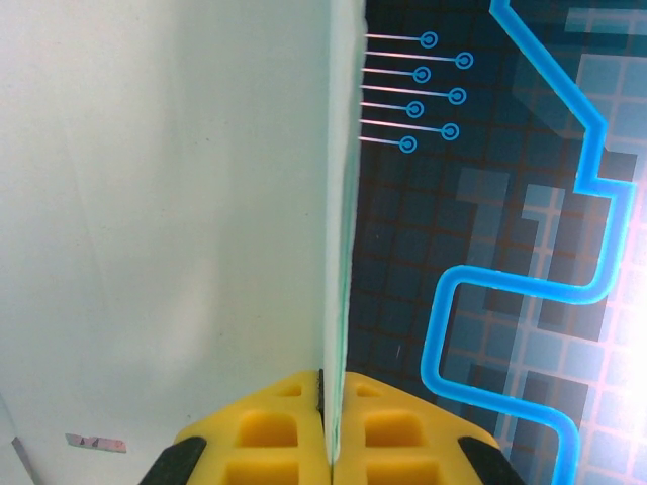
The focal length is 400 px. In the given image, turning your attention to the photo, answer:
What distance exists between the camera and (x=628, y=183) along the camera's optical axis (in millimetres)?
358

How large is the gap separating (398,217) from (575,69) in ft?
0.710

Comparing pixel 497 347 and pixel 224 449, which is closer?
pixel 224 449

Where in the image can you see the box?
(152, 201)

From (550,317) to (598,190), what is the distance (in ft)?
0.415

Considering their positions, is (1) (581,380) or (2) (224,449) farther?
(1) (581,380)

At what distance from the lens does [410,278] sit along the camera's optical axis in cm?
40.1

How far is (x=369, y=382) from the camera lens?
0.083 m

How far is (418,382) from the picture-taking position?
0.396 meters

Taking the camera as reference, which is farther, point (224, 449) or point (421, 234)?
point (421, 234)

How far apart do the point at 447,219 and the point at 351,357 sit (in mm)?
171

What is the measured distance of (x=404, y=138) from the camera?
0.407 metres

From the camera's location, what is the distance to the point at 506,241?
38.1 cm

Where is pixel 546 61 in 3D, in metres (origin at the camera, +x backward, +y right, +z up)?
(-0.378, 0.214, 0.179)

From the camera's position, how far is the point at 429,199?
1.311 ft

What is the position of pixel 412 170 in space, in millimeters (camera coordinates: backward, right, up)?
(-404, 90, 78)

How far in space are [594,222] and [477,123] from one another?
0.143m

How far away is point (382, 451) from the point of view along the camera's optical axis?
0.059 meters
